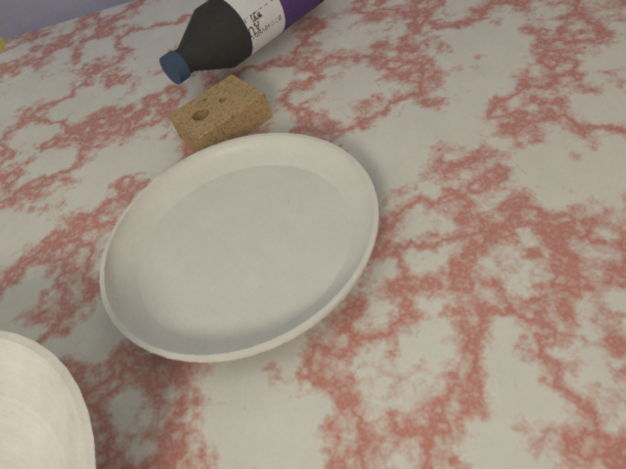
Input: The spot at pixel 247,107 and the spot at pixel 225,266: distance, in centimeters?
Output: 15.9
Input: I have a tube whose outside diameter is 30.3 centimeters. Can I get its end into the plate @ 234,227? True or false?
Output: False
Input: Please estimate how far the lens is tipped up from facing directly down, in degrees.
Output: 42
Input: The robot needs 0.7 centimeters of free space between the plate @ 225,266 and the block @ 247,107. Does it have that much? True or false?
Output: True
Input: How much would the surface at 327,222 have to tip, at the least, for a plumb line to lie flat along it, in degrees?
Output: 90
